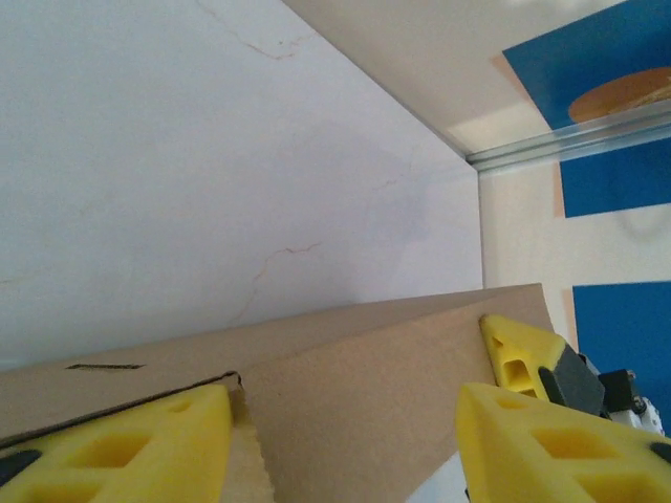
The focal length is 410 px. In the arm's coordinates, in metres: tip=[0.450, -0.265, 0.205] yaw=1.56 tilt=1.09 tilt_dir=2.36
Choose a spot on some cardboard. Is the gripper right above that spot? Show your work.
Cardboard: at (350, 387)
Where the gripper would land: (288, 399)
Error right in the image ≈ 0.025 m
Error up in the image ≈ 0.001 m
Image right, in the arm's axes = (cos(yaw), sin(yaw)) = (cos(1.56), sin(1.56)) = (0.011, 1.000)
Image up, in the arm's axes = (-sin(yaw), cos(yaw)) = (-1.000, 0.011)
Move = error right × image right + error up × image up = 0.025 × (0.011, 1.000) + 0.001 × (-1.000, 0.011) = (-0.001, 0.025) m
Goal = tip + move = (0.450, -0.265) + (-0.001, 0.025) = (0.449, -0.240) m
Length of the move = √((-0.001)² + 0.025²) = 0.025 m
Lined up (within 0.02 m)? 0.025 ≥ 0.02, so no
